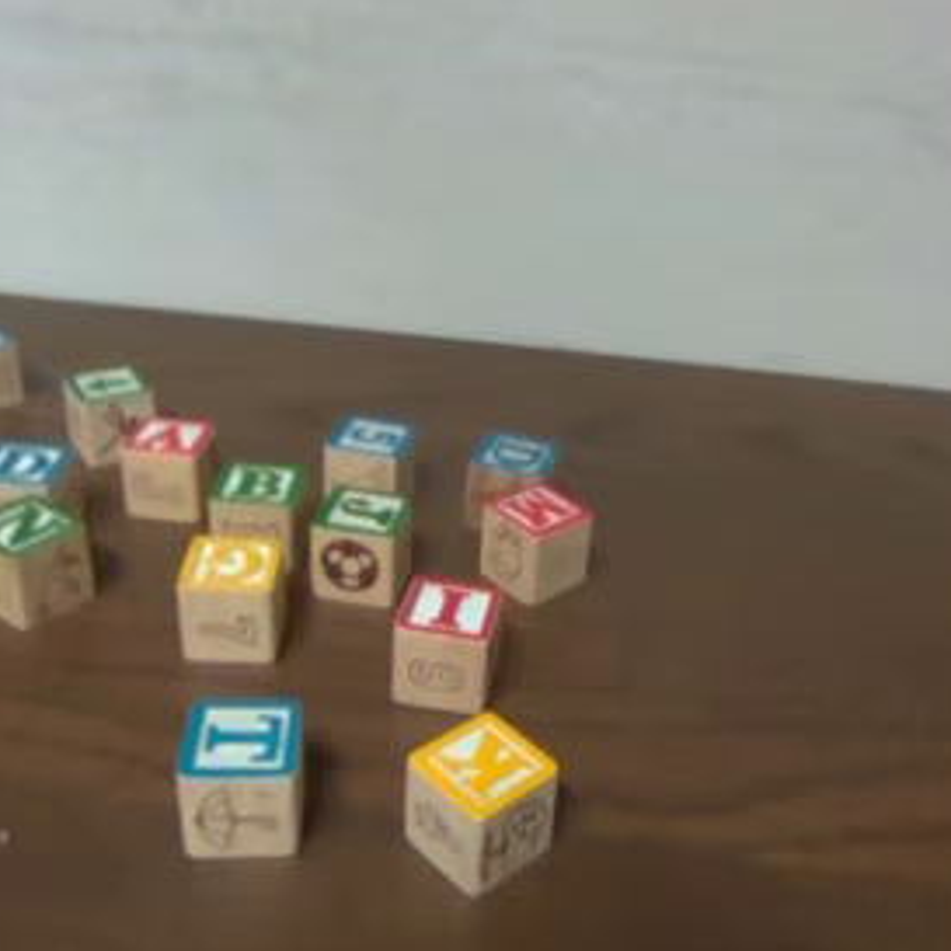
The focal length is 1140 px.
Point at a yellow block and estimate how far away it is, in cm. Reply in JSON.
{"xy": [478, 761], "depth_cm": 30.5}
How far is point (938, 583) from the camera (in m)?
0.456
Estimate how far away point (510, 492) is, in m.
0.442
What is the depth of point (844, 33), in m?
0.529
